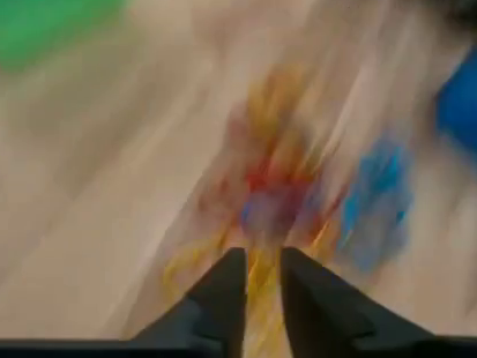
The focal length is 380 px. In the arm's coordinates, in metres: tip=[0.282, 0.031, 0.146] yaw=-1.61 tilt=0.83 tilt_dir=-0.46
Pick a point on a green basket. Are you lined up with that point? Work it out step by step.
Green basket: at (20, 22)
Spot straight below the gripper: (149, 314)
Offset right in the picture ≈ -0.105 m
Offset up in the picture ≈ 0.164 m
Picture right, in the arm's axes = (cos(yaw), sin(yaw)) = (cos(-1.61), sin(-1.61)) = (-0.039, -0.999)
Picture up, in the arm's axes = (-sin(yaw), cos(yaw)) = (0.999, -0.039)
Move = offset right × picture right + offset up × picture up = -0.105 × (-0.039, -0.999) + 0.164 × (0.999, -0.039) = (0.168, 0.098) m
Goal = tip + move = (0.282, 0.031) + (0.168, 0.098) = (0.450, 0.129) m
Distance to move = √(0.168² + 0.098²) = 0.194 m
Lined up (within 0.02 m)? 0.194 ≥ 0.02, so no
